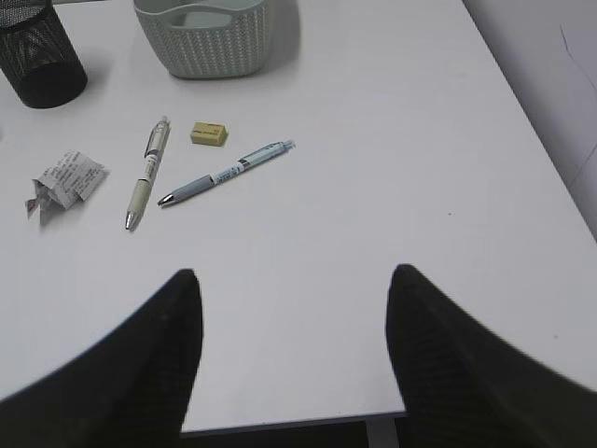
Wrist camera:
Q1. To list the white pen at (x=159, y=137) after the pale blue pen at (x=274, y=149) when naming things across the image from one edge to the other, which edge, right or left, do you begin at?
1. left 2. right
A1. 2

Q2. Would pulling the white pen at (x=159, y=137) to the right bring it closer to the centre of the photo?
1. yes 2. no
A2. 1

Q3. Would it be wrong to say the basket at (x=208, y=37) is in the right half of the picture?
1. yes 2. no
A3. 1

